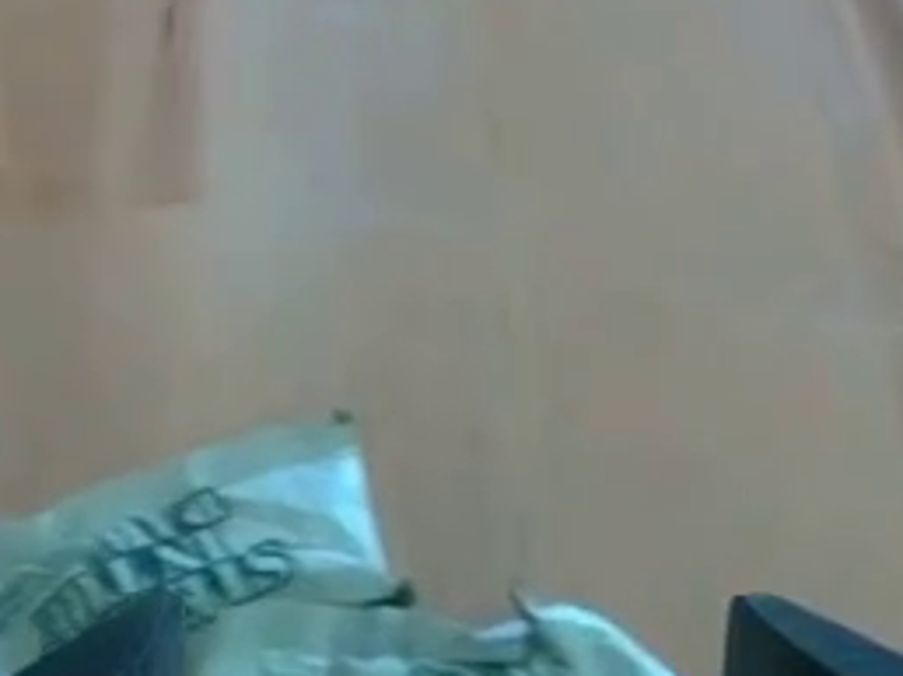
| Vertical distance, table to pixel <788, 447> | 0 mm |
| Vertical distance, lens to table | 128 mm |
